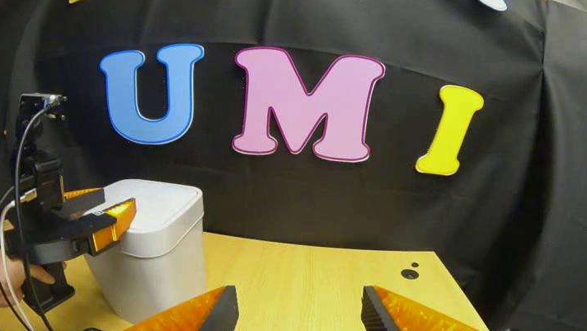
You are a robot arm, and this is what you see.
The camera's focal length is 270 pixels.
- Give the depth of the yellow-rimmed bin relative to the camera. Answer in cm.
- I don't see a yellow-rimmed bin.
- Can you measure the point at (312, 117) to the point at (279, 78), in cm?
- ~14.5 cm
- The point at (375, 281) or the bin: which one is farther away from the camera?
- the point at (375, 281)
